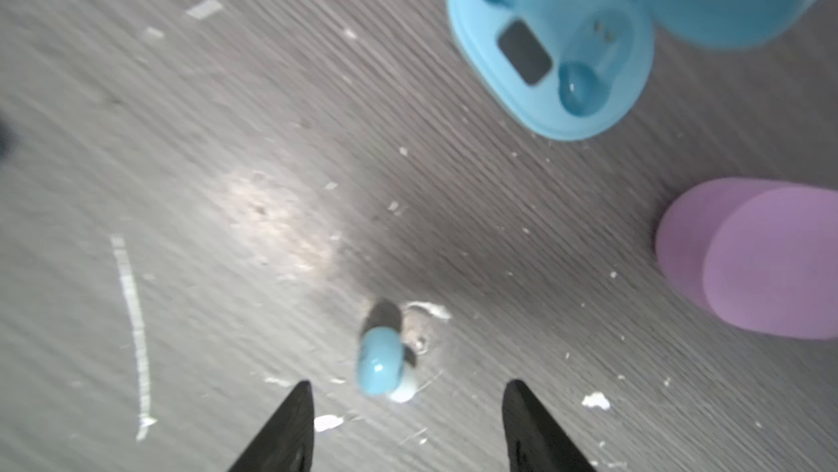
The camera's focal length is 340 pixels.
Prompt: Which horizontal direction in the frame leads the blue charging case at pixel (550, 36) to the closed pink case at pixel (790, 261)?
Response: Right.

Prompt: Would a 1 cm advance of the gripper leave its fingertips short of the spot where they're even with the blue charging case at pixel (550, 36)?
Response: Yes.

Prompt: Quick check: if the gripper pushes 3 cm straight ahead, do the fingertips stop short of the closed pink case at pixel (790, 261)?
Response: No.

